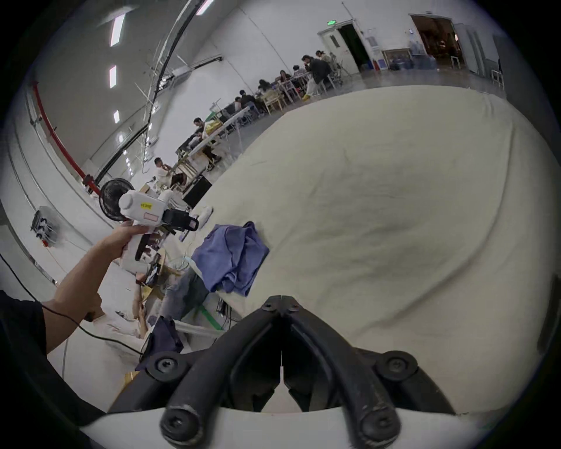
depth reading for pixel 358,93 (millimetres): 833
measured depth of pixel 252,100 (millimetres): 4531
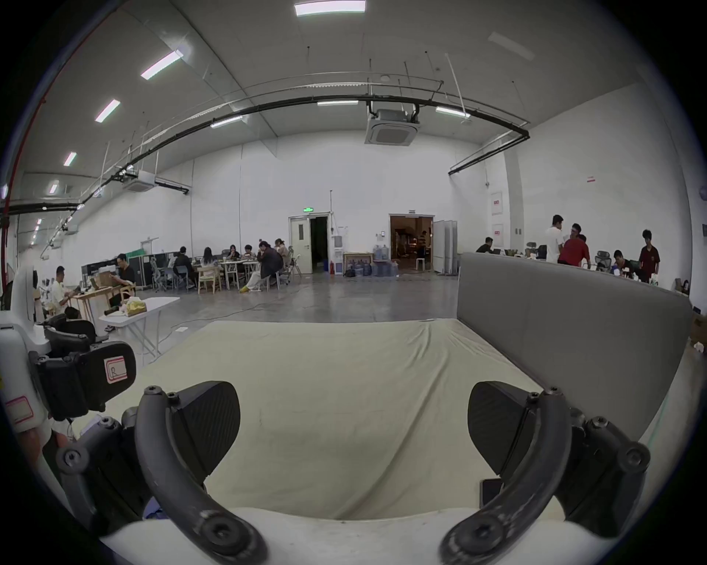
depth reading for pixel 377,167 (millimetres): 6137
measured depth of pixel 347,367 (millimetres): 936
